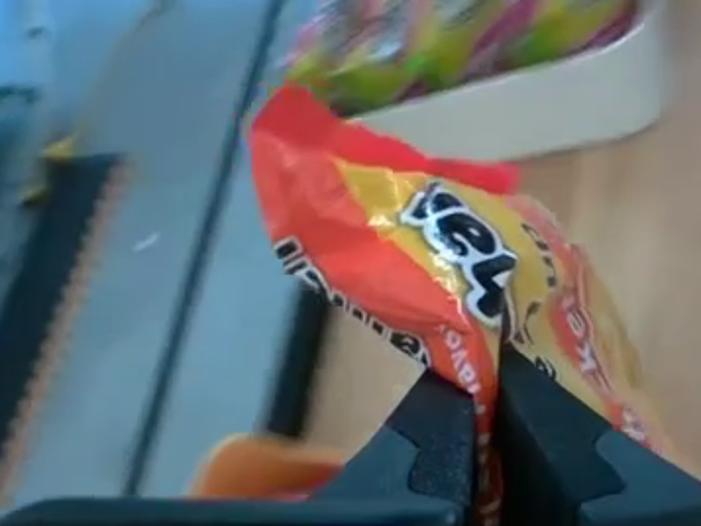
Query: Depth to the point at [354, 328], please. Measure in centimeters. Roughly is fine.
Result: 39 cm.
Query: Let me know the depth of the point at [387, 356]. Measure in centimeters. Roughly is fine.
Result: 37 cm.
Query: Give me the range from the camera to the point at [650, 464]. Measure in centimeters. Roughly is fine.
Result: 6 cm.
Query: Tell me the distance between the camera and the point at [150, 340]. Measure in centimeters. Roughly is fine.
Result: 50 cm.
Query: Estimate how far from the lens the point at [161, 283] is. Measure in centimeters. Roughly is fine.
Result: 51 cm.
